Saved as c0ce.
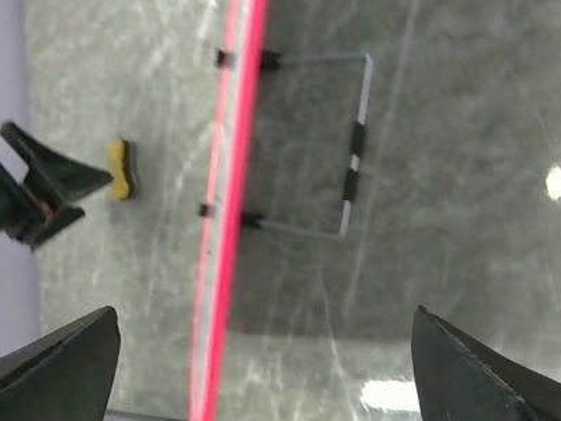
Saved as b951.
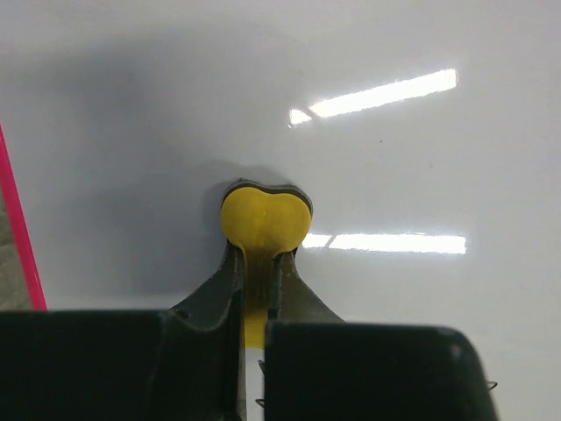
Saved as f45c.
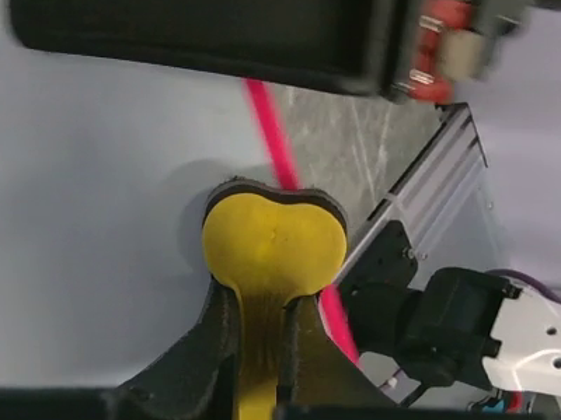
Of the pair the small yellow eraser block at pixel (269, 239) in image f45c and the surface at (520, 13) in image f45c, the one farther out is the small yellow eraser block at pixel (269, 239) in image f45c.
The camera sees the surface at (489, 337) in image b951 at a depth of 18.2 cm.
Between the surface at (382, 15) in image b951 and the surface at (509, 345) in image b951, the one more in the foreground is the surface at (382, 15) in image b951.
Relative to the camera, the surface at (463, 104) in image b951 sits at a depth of 14.9 cm.
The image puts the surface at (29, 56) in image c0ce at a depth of 91.1 cm.
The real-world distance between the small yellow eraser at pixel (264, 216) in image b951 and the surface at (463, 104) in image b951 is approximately 10.1 cm.
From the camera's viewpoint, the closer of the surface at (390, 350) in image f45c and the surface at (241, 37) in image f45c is the surface at (241, 37) in image f45c.
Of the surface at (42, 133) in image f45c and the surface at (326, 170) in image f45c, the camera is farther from the surface at (326, 170) in image f45c.
